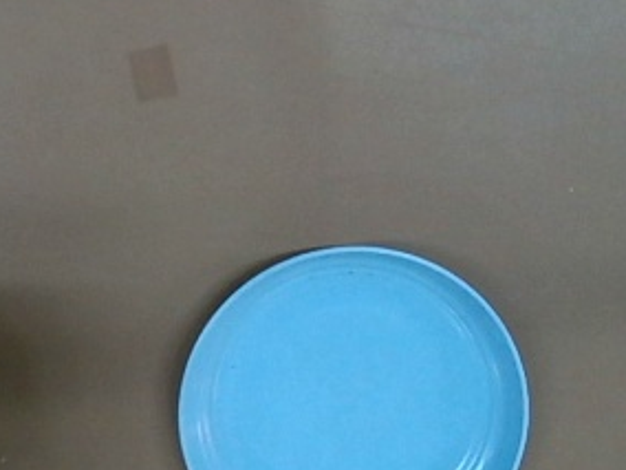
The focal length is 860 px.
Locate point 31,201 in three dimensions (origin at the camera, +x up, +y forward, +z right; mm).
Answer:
(19, 480, -163)

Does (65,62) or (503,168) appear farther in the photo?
(503,168)

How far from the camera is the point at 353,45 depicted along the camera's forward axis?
48.7 cm

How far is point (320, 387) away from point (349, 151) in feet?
0.455

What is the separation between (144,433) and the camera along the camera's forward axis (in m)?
0.511

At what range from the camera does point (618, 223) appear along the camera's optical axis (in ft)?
1.717

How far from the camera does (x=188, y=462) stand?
49.2cm

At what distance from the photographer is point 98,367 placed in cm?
50.1

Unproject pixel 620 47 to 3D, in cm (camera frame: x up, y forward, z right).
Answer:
(10.6, 50.6, 17.0)

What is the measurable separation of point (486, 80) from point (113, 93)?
0.692 feet

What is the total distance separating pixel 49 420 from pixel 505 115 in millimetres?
321

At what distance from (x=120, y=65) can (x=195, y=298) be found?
5.61 inches

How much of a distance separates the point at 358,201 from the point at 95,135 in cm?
15.6

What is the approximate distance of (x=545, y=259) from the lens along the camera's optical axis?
52.2 centimetres

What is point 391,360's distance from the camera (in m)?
0.513

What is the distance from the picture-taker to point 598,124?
20.16 inches

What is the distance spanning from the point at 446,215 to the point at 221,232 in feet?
0.426

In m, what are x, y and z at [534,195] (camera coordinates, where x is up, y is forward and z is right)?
(0.023, 0.515, 0.125)

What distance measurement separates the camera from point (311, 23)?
48.2cm

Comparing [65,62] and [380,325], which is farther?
[380,325]
